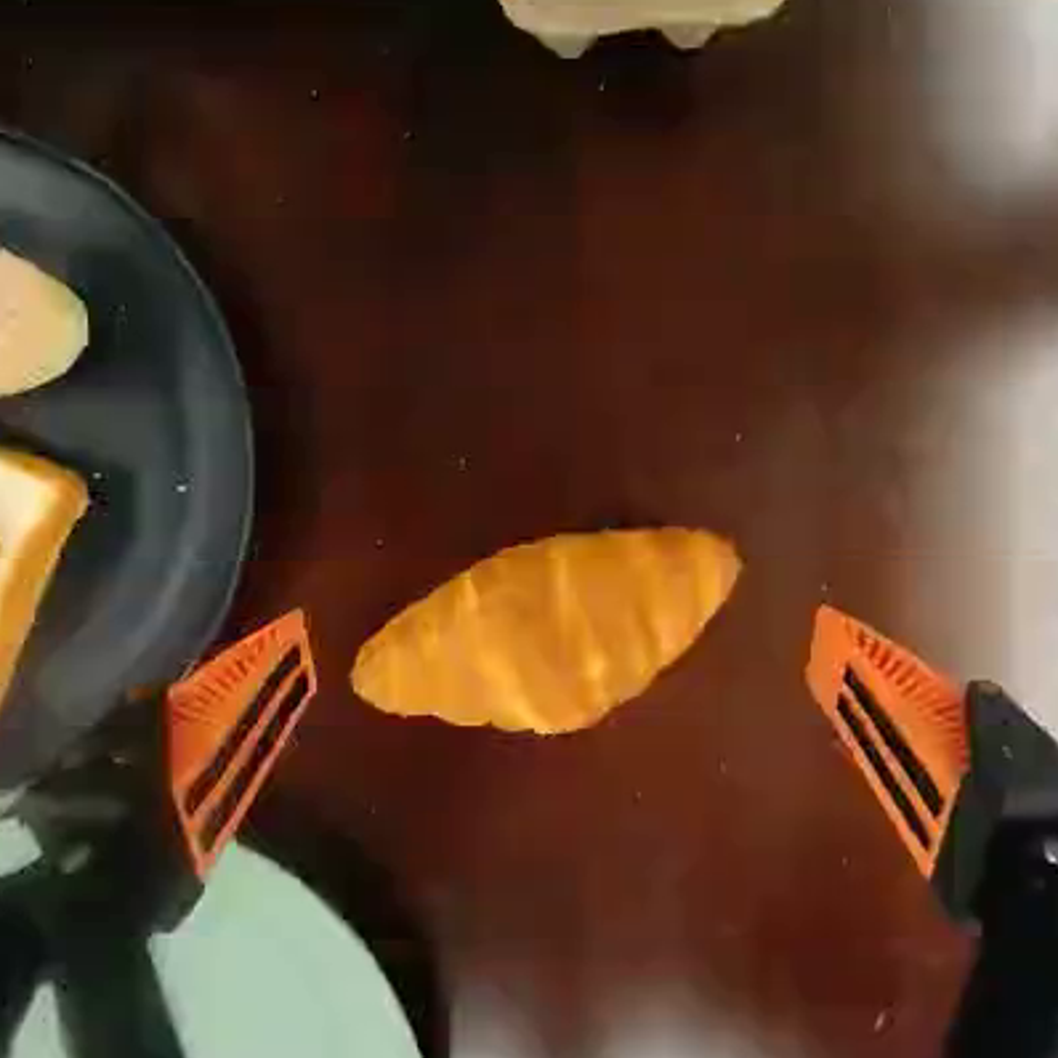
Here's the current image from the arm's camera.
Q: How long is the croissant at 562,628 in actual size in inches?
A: roughly 4.7 inches
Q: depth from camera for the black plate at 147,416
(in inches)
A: roughly 9.4 inches
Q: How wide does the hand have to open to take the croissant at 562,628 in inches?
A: roughly 2.5 inches
